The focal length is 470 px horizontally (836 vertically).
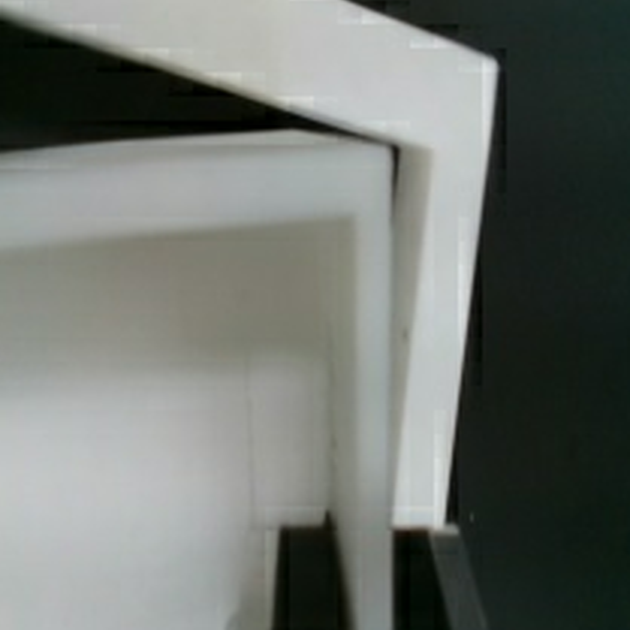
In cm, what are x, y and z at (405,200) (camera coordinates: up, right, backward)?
(2.3, 3.3, -17.1)

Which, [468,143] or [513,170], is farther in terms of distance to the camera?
[513,170]

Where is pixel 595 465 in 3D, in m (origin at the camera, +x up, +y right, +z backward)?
(-0.040, 0.131, -0.223)

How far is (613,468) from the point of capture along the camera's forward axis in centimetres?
22.6

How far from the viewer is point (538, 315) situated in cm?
20.7

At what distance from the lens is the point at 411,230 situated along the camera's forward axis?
16.8 centimetres

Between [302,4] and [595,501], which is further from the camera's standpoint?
[595,501]

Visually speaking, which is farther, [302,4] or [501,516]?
[501,516]

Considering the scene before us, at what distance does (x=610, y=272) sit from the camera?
213 millimetres

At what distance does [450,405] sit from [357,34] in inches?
3.15

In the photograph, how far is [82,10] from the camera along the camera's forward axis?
0.13 metres

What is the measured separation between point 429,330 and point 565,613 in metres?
0.13

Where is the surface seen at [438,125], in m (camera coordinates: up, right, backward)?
(0.035, 0.041, -0.158)

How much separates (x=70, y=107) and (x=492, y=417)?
0.18 m

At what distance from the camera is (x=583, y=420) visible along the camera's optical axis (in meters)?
0.22

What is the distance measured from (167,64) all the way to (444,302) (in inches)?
3.94

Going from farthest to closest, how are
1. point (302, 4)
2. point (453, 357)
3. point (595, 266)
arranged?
1. point (595, 266)
2. point (453, 357)
3. point (302, 4)

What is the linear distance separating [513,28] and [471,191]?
0.05 meters

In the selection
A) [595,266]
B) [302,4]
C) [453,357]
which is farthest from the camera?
[595,266]

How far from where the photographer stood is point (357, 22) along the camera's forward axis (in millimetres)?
147

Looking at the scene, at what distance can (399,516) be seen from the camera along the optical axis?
17.3 centimetres

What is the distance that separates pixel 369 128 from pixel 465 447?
0.321 feet

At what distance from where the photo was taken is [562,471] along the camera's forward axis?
21.9 centimetres
